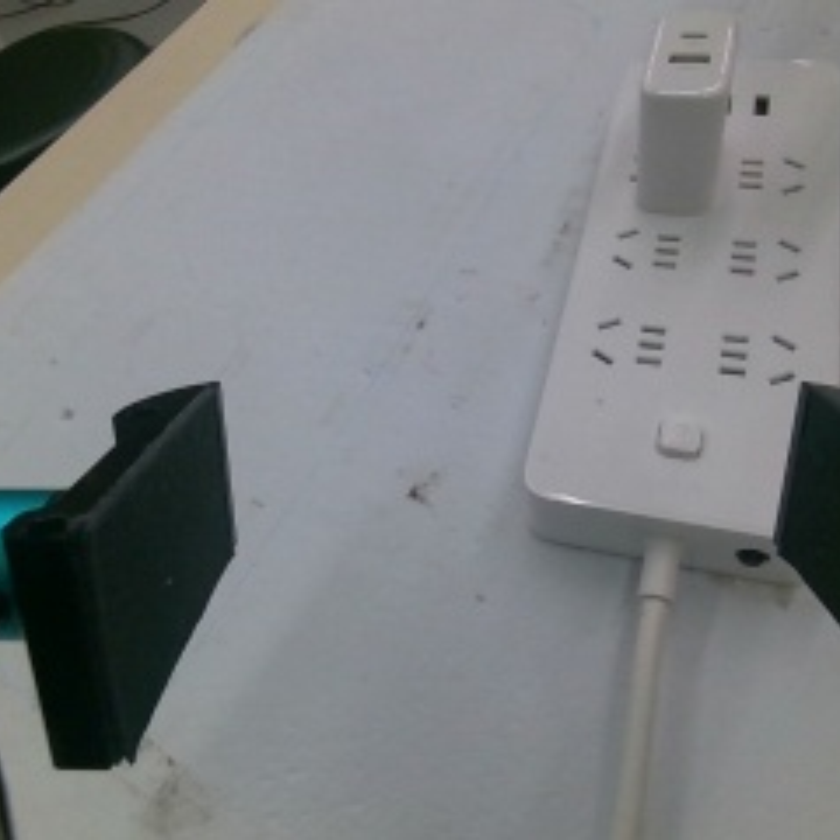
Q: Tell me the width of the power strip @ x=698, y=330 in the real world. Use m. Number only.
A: 0.085
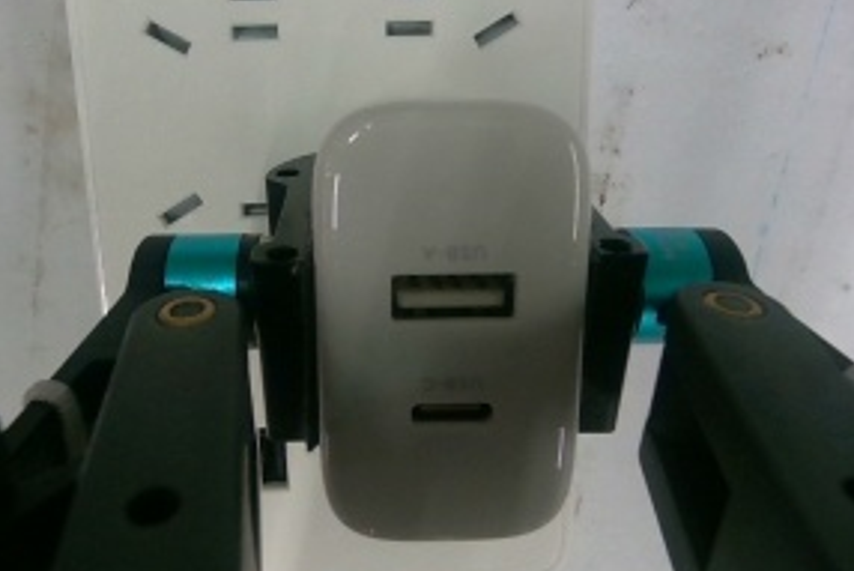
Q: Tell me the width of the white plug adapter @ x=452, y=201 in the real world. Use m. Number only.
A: 0.035
